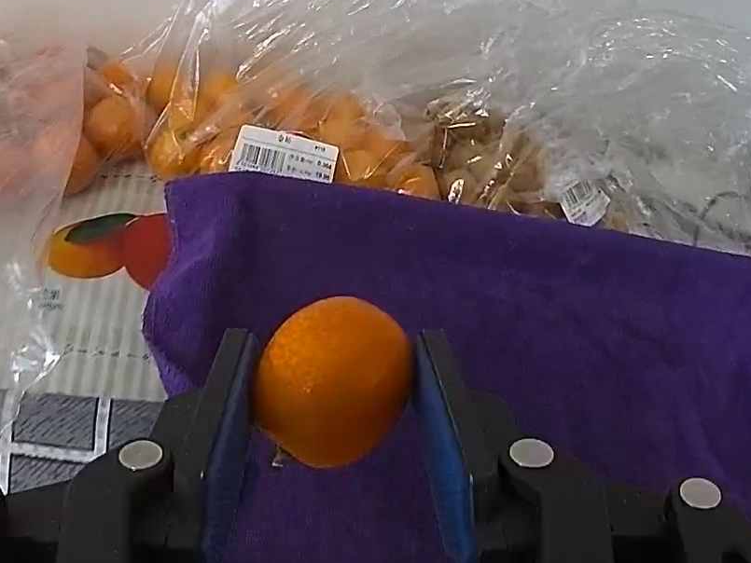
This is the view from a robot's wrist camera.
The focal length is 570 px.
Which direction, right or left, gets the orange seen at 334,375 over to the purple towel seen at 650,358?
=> right
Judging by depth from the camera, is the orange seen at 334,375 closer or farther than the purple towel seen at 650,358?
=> closer
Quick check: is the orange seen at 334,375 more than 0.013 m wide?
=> yes
